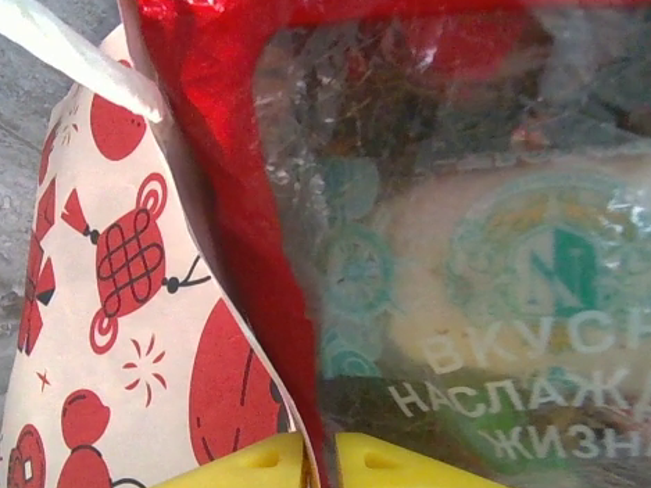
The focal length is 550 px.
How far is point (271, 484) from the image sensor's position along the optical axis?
70 millimetres

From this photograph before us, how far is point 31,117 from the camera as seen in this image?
0.281 m

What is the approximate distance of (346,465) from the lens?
0.248 feet

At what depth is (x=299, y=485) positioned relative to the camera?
2.75 inches

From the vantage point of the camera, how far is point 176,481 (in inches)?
2.80

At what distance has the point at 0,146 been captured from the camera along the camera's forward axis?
27.2 cm

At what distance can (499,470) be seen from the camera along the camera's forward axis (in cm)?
8.6

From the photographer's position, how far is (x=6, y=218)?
0.271 metres

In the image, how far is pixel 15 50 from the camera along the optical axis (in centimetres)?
27.9
